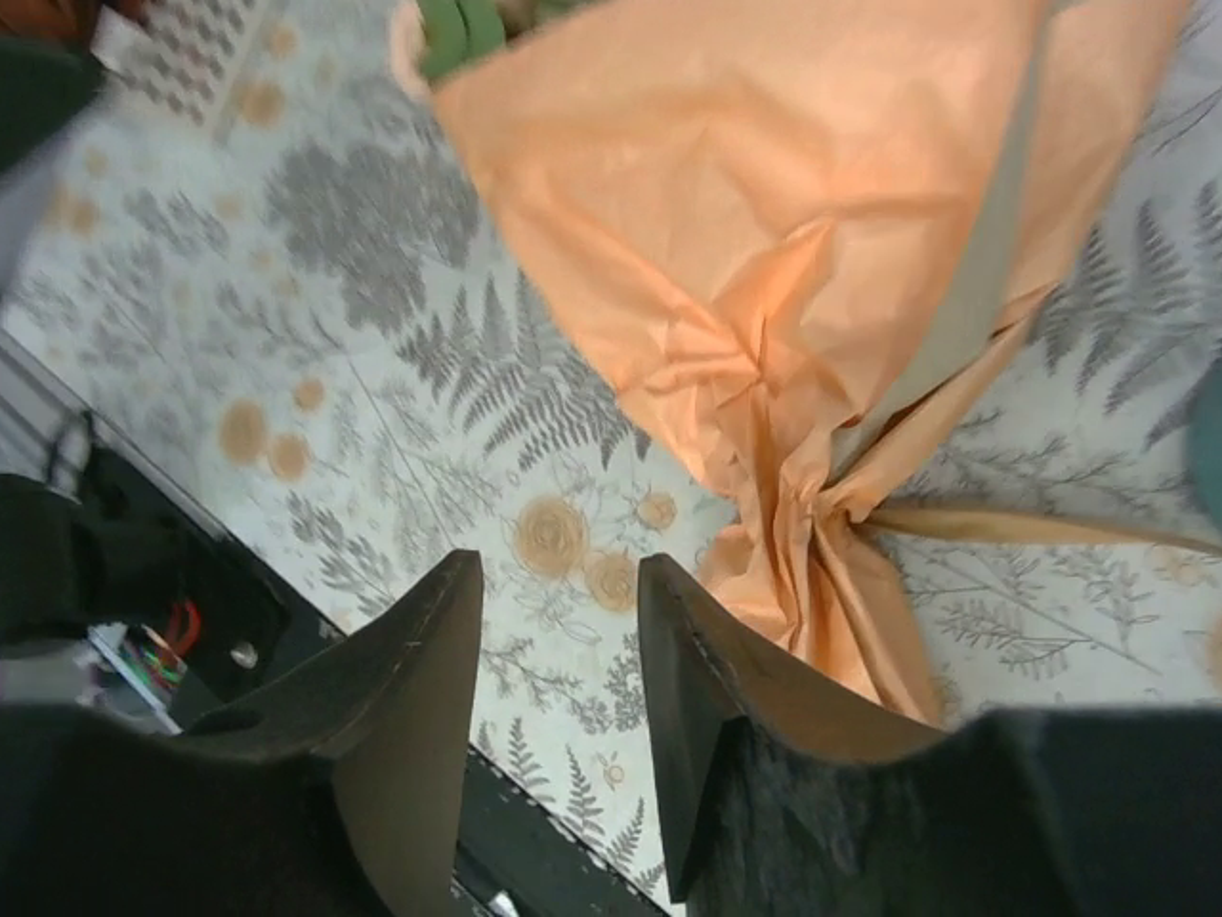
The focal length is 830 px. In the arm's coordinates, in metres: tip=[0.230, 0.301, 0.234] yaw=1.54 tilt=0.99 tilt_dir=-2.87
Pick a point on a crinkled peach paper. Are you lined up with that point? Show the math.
Crinkled peach paper: pixel (795, 180)
Going straight down, the gripper lands at: (765, 537)
Error right in the image ≈ 0.017 m
Error up in the image ≈ 0.131 m
Image right, in the arm's axes = (cos(yaw), sin(yaw)) = (cos(1.54), sin(1.54)) = (0.031, 1.000)
Image up, in the arm's axes = (-sin(yaw), cos(yaw)) = (-1.000, 0.031)
Move = error right × image right + error up × image up = 0.017 × (0.031, 1.000) + 0.131 × (-1.000, 0.031) = (-0.130, 0.021) m
Goal = tip + move = (0.230, 0.301) + (-0.130, 0.021) = (0.100, 0.322) m
Distance to move = √((-0.130)² + 0.021²) = 0.132 m
Lined up (within 0.02 m)? 0.132 ≥ 0.02, so no
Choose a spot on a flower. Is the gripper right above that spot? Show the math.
Flower: pixel (552, 533)
Going straight down, the gripper lands at: (765, 537)
Error right in the image ≈ -0.114 m
Error up in the image ≈ -0.001 m
Image right, in the arm's axes = (cos(yaw), sin(yaw)) = (cos(1.54), sin(1.54)) = (0.031, 1.000)
Image up, in the arm's axes = (-sin(yaw), cos(yaw)) = (-1.000, 0.031)
Move = error right × image right + error up × image up = -0.114 × (0.031, 1.000) + (-0.001) × (-1.000, 0.031) = (-0.003, -0.114) m
Goal = tip + move = (0.230, 0.301) + (-0.003, -0.114) = (0.227, 0.187) m
Distance to move = √((-0.003)² + (-0.114)²) = 0.114 m
Lined up (within 0.02 m)? 0.114 ≥ 0.02, so no
